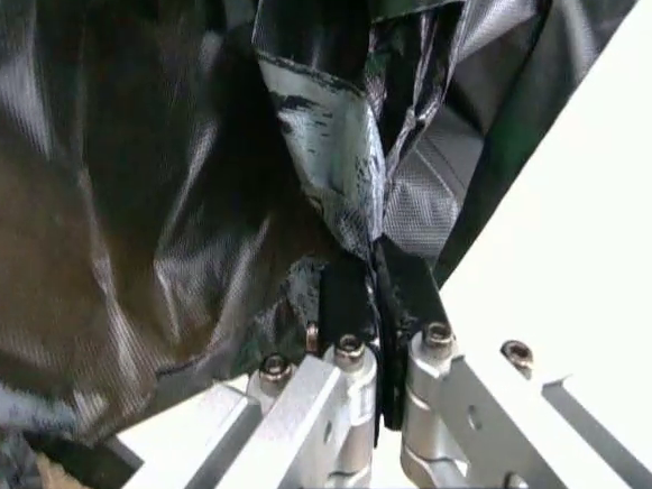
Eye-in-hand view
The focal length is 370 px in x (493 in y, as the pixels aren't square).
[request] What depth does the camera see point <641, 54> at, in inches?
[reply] 8.6 in.
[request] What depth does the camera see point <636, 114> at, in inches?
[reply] 8.9 in.
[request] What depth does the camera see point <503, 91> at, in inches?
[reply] 7.1 in.
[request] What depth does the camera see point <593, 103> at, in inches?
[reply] 9.0 in.
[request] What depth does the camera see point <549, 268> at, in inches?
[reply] 10.1 in.
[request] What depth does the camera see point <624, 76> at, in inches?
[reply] 8.8 in.
